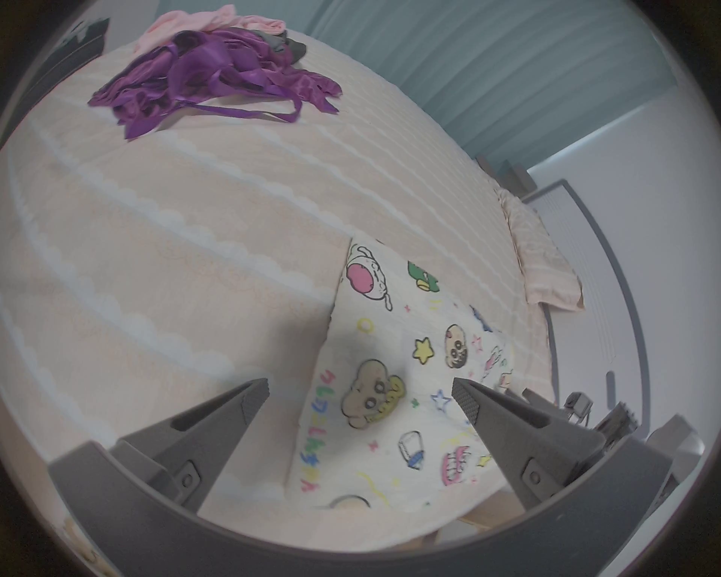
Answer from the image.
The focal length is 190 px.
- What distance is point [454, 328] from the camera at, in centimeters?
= 18.1
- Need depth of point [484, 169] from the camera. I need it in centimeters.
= 113.9
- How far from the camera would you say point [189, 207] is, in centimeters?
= 11.6
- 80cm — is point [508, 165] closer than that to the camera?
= No
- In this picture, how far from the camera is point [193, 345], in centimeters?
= 9.6
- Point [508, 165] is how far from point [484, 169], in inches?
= 10.9
